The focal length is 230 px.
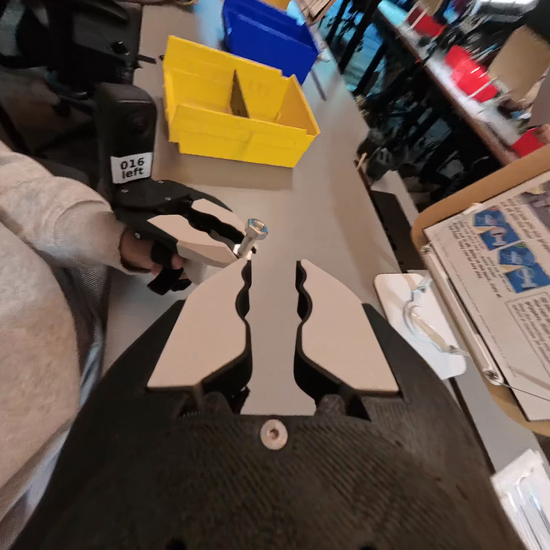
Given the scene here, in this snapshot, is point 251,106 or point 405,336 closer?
point 405,336

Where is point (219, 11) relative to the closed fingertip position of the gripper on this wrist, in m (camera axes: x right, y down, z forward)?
(-0.199, -0.948, 0.690)

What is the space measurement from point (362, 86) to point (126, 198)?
11.884ft

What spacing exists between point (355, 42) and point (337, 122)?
0.910 metres

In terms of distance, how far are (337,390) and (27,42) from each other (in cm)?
133.7

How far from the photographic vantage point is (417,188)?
216.6 cm

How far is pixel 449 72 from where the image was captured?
1798mm

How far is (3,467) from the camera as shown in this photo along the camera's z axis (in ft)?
0.640

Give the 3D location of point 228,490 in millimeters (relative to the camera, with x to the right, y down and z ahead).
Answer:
(-9, 40, 43)

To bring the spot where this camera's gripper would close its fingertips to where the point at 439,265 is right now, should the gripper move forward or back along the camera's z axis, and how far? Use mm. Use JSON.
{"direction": "forward", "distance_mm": 218}

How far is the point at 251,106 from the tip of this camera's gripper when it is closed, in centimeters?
62.6

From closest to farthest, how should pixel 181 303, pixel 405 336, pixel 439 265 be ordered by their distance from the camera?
pixel 181 303 < pixel 439 265 < pixel 405 336

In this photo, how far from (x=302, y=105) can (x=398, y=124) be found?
2717 mm

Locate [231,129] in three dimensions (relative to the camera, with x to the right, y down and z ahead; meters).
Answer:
(-0.082, -0.276, 0.438)

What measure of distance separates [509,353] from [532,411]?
0.224 feet

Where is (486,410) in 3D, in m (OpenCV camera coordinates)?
(0.418, 0.269, 0.457)

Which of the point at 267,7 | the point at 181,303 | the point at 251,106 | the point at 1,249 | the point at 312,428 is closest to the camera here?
the point at 312,428

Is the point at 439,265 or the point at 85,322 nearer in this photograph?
the point at 85,322

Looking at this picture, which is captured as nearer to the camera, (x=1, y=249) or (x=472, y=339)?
(x=1, y=249)

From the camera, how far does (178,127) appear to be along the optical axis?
1.361ft

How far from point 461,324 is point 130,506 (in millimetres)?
414

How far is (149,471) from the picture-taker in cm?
4.5

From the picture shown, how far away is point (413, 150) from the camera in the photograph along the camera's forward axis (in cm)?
251.5

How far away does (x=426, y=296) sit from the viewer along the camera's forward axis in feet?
1.752

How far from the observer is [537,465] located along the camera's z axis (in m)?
0.443

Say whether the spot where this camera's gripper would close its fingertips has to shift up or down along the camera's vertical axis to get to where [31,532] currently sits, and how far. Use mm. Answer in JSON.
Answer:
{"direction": "down", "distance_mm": 52}

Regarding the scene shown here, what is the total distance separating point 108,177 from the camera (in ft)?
0.735
